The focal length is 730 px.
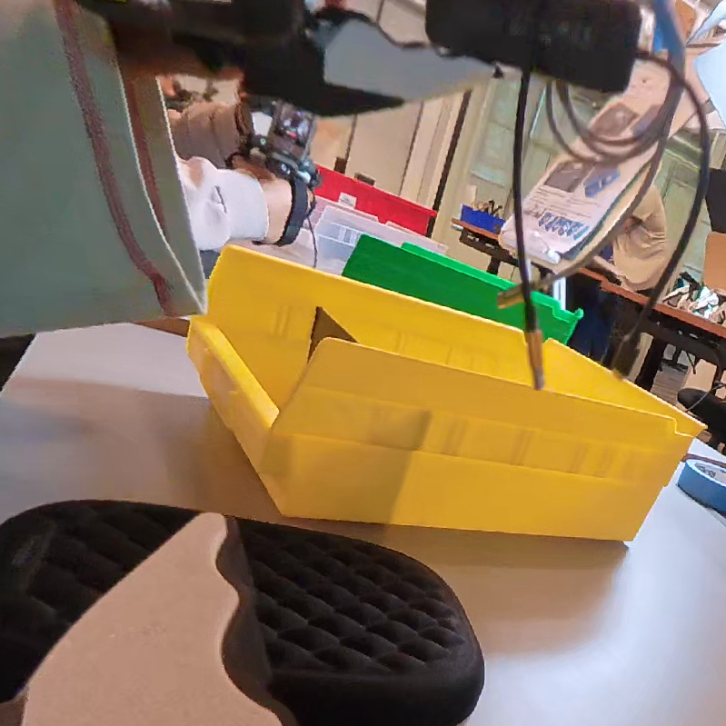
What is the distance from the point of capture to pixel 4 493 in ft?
1.191

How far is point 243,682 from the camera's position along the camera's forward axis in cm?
9.3

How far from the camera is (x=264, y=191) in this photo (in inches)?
39.33

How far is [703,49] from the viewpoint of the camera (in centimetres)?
96.4

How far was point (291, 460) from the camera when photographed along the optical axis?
393 millimetres

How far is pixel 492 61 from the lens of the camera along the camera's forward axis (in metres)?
0.403
